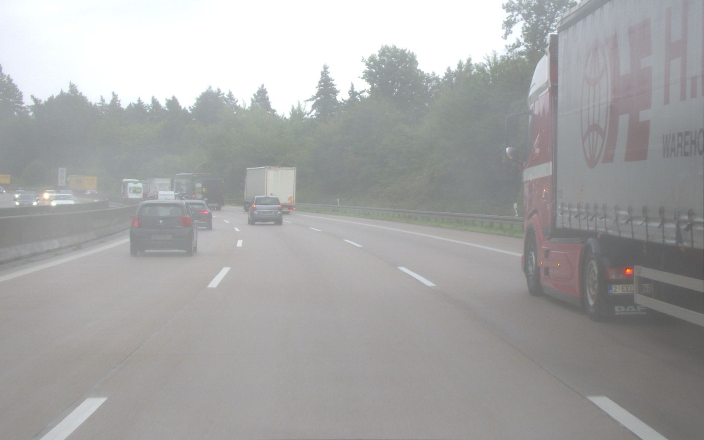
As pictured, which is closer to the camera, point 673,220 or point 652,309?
point 673,220

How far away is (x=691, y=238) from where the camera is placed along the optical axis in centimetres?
1154

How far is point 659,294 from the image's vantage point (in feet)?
45.9

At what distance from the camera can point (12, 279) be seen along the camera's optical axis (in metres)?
22.9

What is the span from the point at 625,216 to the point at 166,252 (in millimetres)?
18077

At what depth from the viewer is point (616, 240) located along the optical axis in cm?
1588

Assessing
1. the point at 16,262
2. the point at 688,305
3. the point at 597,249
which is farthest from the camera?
the point at 16,262

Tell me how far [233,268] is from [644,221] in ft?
43.8

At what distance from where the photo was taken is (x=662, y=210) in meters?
12.4

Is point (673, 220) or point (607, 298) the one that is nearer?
point (673, 220)

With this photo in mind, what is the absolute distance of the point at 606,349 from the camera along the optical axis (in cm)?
1403

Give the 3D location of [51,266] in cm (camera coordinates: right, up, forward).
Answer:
(-633, -107, 2670)

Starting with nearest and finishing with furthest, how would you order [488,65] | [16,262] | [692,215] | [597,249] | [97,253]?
[692,215], [597,249], [16,262], [97,253], [488,65]

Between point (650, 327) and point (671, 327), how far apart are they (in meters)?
0.23

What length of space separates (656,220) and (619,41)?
2.89 meters

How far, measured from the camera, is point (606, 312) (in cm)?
1409

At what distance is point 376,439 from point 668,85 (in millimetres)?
5939

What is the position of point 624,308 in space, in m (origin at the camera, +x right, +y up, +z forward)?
(3.11, -1.04, 14.21)

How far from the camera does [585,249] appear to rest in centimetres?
1424

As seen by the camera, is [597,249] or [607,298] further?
[597,249]

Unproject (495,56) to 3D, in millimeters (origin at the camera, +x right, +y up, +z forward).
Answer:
(8815, 9543, 76017)

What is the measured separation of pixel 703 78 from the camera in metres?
11.4

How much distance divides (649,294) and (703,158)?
307 cm
